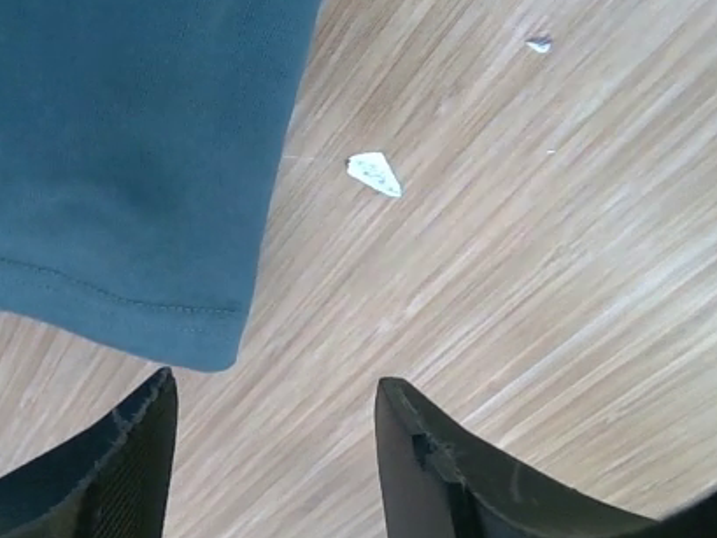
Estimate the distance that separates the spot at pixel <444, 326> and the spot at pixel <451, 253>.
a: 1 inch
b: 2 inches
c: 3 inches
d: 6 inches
a

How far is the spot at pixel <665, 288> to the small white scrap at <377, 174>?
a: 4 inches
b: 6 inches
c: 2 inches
a

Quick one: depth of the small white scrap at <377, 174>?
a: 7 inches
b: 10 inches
a

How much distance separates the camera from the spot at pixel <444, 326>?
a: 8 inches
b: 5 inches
a

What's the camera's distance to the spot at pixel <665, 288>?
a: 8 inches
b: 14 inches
a

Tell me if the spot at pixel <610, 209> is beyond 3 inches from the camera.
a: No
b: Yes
b

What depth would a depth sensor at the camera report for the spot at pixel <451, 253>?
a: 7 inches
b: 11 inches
a

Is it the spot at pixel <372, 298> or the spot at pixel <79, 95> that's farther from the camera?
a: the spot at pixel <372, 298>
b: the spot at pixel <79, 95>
a

